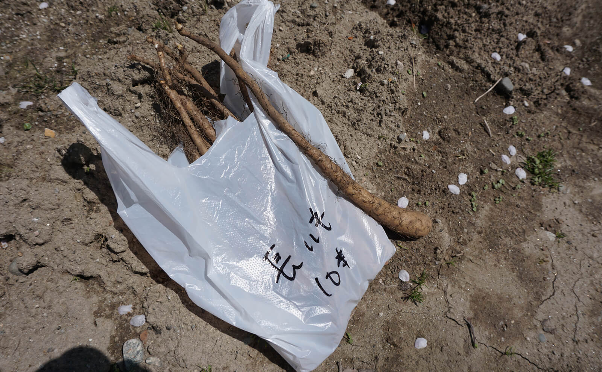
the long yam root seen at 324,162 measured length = 0.385 meters
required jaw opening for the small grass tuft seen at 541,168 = 0.038 meters
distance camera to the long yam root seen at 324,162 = 0.364 meters
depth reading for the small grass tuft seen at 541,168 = 0.477 meters
